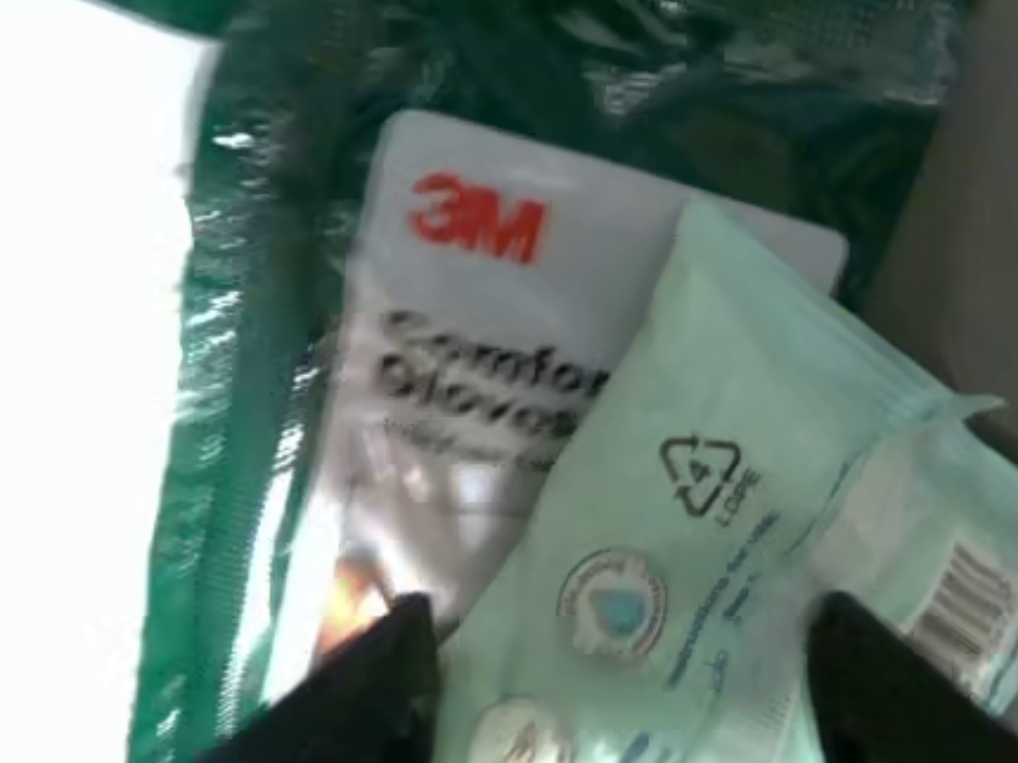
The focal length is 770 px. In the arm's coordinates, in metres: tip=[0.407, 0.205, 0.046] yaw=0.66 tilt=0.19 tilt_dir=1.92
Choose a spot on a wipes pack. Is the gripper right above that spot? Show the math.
Wipes pack: at (770, 470)
Going straight down, the gripper lands at: (608, 634)
Offset right in the picture ≈ 0.020 m
Offset up in the picture ≈ 0.020 m
Picture right, in the arm's axes = (cos(yaw), sin(yaw)) = (cos(0.66), sin(0.66)) = (0.790, 0.613)
Picture up, in the arm's axes = (-sin(yaw), cos(yaw)) = (-0.613, 0.790)
Move = offset right × picture right + offset up × picture up = 0.020 × (0.790, 0.613) + 0.020 × (-0.613, 0.790) = (0.004, 0.028) m
New position = tip + move = (0.407, 0.205) + (0.004, 0.028) = (0.411, 0.233) m
Distance to move = √(0.004² + 0.028²) = 0.028 m
Lined up (within 0.02 m)? 0.028 ≥ 0.02, so no
